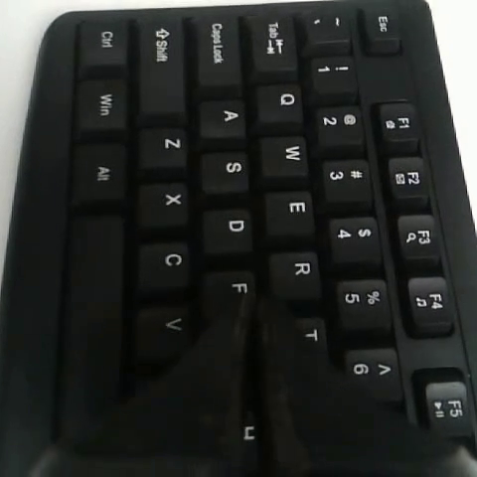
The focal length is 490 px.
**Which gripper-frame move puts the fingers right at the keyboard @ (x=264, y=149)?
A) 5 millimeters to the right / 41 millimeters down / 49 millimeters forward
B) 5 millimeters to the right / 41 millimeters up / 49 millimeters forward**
B

